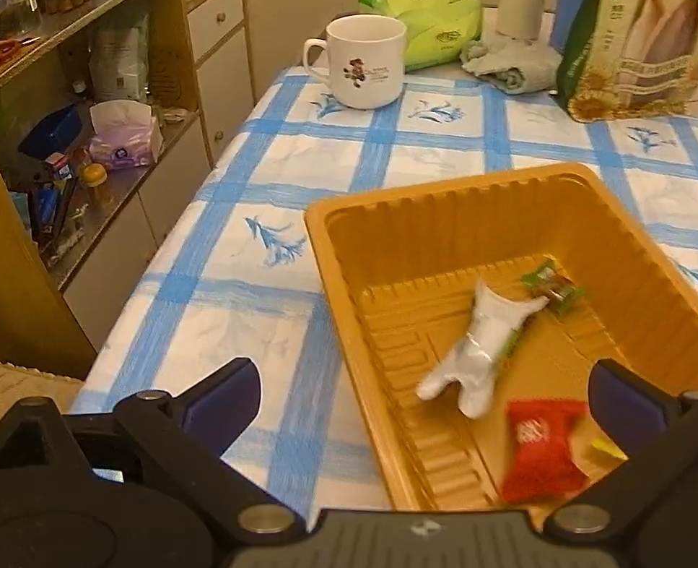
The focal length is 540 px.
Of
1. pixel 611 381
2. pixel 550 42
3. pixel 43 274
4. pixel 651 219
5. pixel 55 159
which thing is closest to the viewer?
pixel 611 381

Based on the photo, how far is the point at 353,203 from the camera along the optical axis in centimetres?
34.5

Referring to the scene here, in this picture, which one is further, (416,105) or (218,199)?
(416,105)

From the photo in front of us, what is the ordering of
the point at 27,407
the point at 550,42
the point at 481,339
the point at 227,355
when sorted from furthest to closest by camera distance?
1. the point at 550,42
2. the point at 227,355
3. the point at 481,339
4. the point at 27,407

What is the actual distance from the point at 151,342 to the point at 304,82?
0.38 metres

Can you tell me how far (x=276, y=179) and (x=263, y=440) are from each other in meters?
0.25

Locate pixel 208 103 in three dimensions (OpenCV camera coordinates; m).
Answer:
(-0.344, -0.419, 1.206)

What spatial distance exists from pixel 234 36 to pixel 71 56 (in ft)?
1.38

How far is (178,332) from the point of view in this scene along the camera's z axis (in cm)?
36.1

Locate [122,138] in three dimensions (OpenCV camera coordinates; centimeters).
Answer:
(-45.5, -27.3, 97.2)

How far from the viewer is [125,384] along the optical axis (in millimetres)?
333

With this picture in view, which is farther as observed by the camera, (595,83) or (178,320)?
(595,83)

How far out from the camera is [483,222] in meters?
0.37

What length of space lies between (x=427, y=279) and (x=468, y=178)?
0.08 m

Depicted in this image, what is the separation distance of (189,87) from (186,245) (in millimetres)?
837

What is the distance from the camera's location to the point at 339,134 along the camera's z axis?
1.705ft

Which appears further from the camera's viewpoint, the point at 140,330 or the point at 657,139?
the point at 657,139

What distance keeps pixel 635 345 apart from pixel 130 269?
3.058ft

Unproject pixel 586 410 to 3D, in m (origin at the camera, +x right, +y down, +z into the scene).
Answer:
(0.137, 0.077, 0.288)

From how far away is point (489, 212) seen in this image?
1.205ft

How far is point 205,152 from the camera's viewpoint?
122.8 cm

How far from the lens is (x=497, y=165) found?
0.48 m

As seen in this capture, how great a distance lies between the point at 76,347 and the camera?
875 mm
